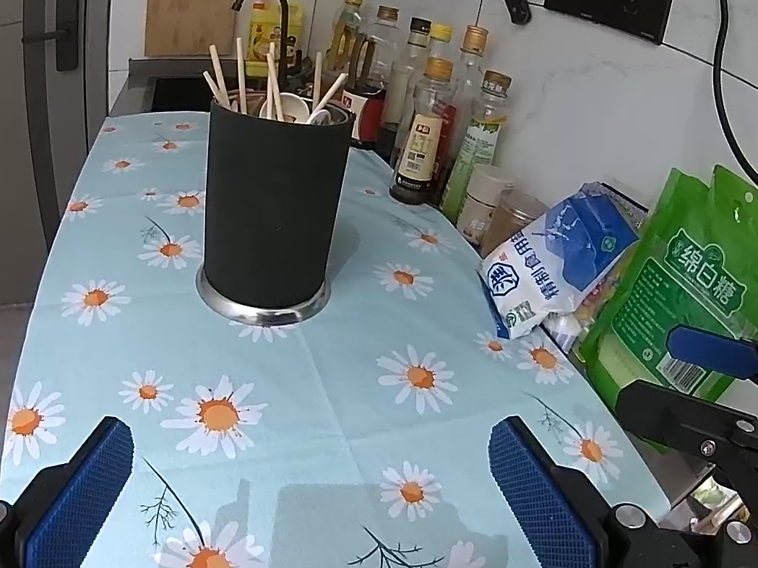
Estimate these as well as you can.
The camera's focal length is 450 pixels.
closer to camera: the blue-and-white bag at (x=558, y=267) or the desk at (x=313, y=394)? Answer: The desk is nearer the lens.
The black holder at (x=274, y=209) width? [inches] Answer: About 3.9 in across.
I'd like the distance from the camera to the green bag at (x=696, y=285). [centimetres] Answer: About 26.4 cm.
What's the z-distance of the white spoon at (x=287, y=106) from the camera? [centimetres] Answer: Estimated at 35.2 cm.
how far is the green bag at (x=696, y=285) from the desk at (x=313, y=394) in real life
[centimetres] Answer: Around 32.3 cm.
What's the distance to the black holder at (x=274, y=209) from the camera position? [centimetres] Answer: That's 30.6 cm.
